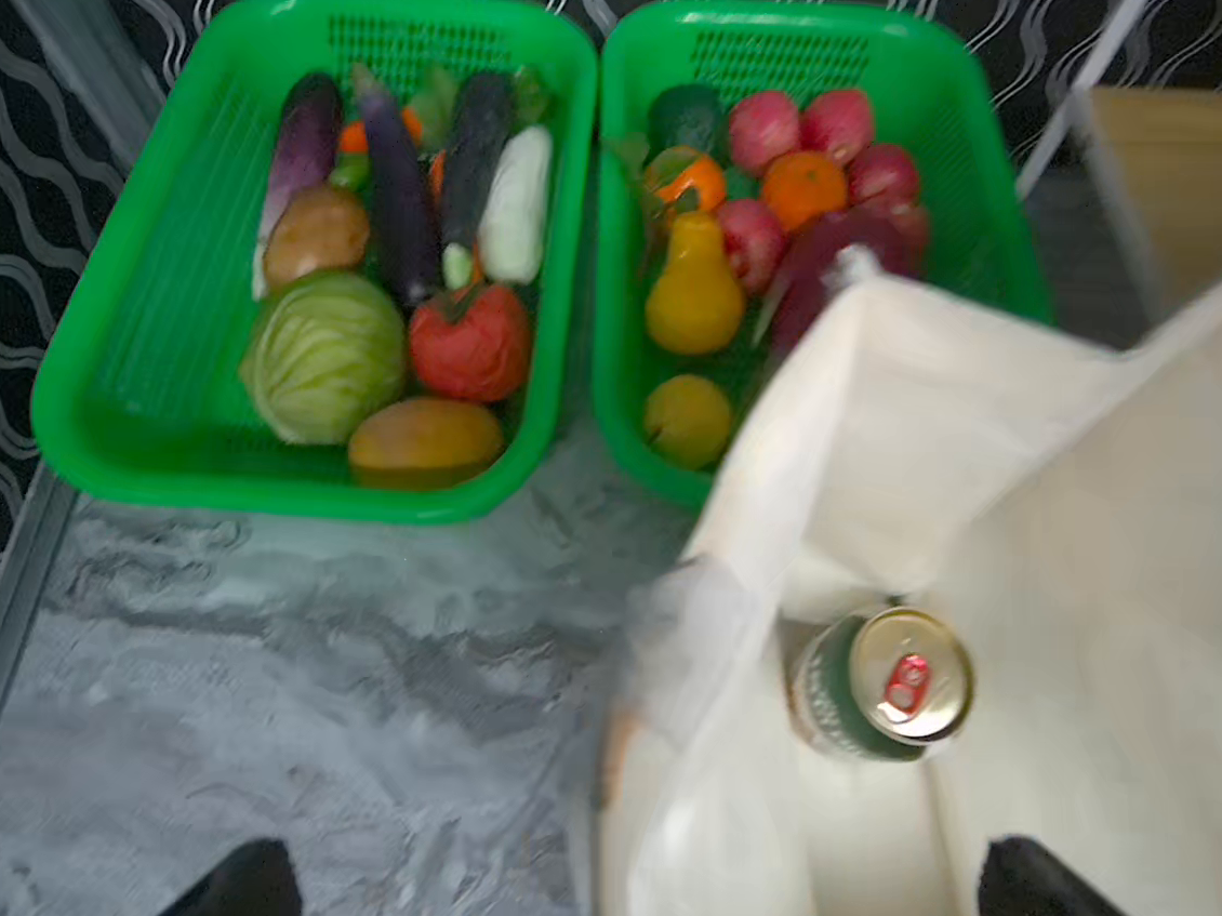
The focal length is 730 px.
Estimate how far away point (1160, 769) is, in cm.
26.1
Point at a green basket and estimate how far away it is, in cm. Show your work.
Pixel: (150, 428)
Opposite edges: (107, 226), (573, 280)
Size in the image = sqrt((573 - 107)^2 + (280 - 226)^2) = 469 px
Real size: about 26.6 cm
Distance from the camera = focal length * real size / size in the image = 730 * 26.6 / 469 = 41.4 cm
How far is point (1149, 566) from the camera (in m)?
0.242
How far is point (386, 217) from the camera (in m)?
0.487
